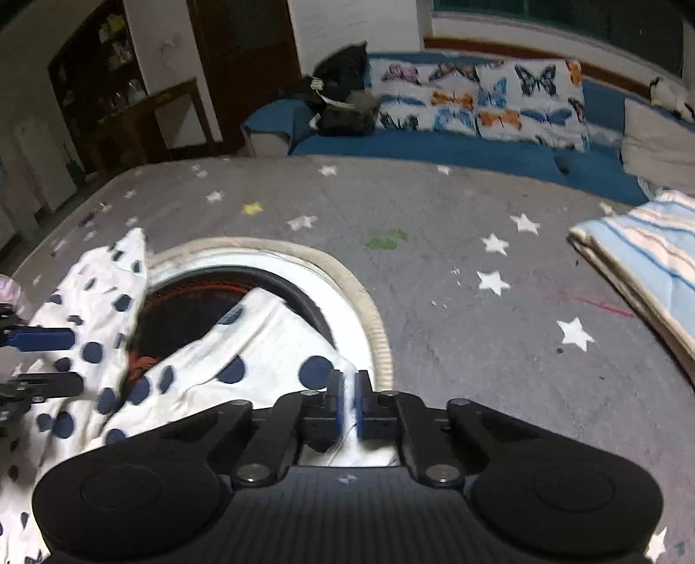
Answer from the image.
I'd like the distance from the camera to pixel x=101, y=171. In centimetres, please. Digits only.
209.5
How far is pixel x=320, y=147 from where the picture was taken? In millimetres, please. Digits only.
1232
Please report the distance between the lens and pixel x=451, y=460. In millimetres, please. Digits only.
60
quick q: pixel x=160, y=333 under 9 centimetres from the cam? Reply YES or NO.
NO.
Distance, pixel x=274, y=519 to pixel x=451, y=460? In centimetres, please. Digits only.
3.8
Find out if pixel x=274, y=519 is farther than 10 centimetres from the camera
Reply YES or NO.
NO.
